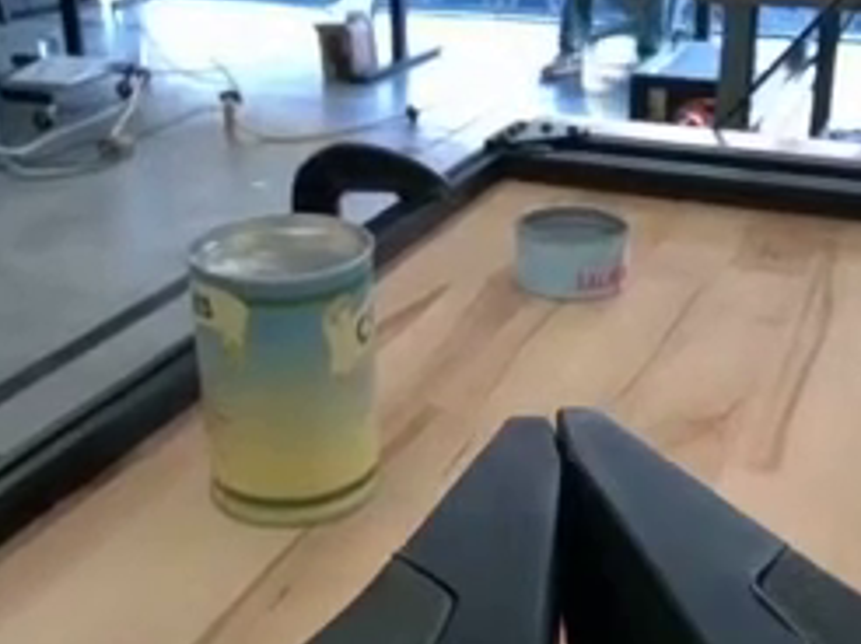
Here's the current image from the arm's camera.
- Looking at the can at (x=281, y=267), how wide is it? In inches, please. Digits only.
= 2.4
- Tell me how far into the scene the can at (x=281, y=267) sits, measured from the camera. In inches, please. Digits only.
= 15.6
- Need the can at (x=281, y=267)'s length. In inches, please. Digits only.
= 4.4
